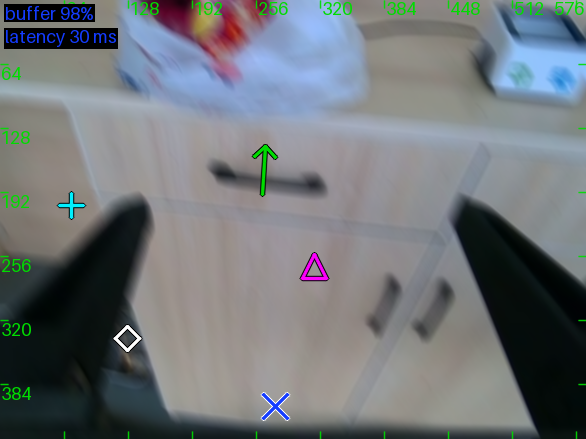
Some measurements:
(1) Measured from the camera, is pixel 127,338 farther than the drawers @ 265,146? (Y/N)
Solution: Y.
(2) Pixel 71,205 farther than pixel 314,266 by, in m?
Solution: 0.643
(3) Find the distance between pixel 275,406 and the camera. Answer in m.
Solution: 0.936
